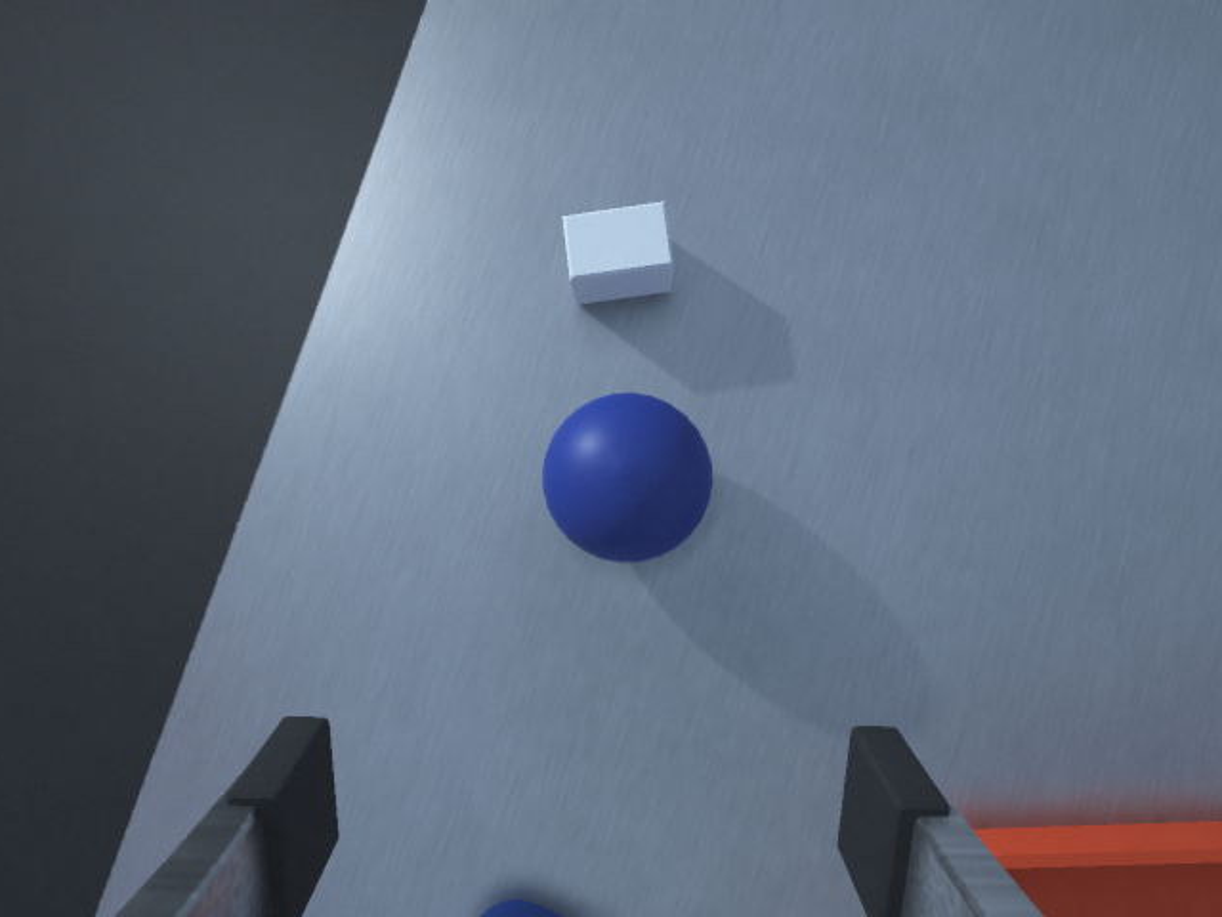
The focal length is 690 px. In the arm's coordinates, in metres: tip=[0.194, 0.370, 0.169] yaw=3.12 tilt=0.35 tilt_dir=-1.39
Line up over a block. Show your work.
Block: at (619, 253)
Going straight down, the gripper lands at: (626, 609)
Gap right in the image ≈ -0.005 m
Gap up in the image ≈ 0.147 m
Image right, in the arm's axes = (cos(yaw), sin(yaw)) = (cos(3.12), sin(3.12)) = (-1.000, 0.022)
Image up, in the arm's axes = (-sin(yaw), cos(yaw)) = (-0.022, -1.000)
Move = gap right · image right + gap up · image up = -0.005 · (-1.000, 0.022) + 0.147 · (-0.022, -1.000) = (0.002, -0.147) m
Goal = tip + move = (0.194, 0.370) + (0.002, -0.147) = (0.196, 0.223) m
Length of the move = √(0.002² + (-0.147)²) = 0.147 m
Lined up to begin with (within 0.02 m)? 0.147 ≥ 0.02, so no
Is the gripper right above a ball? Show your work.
Ball: at (627, 478)
Going straight down, the gripper lands at: (626, 609)
Gap right in the image ≈ 0.001 m
Gap up in the image ≈ 0.052 m
Image right, in the arm's axes = (cos(yaw), sin(yaw)) = (cos(3.12), sin(3.12)) = (-1.000, 0.022)
Image up, in the arm's axes = (-sin(yaw), cos(yaw)) = (-0.022, -1.000)
Move = gap right · image right + gap up · image up = 0.001 · (-1.000, 0.022) + 0.052 · (-0.022, -1.000) = (-0.002, -0.052) m
Goal = tip + move = (0.194, 0.370) + (-0.002, -0.052) = (0.192, 0.318) m
Length of the move = √((-0.002)² + (-0.052)²) = 0.052 m
Lined up (within 0.02 m)? 0.052 ≥ 0.02, so no
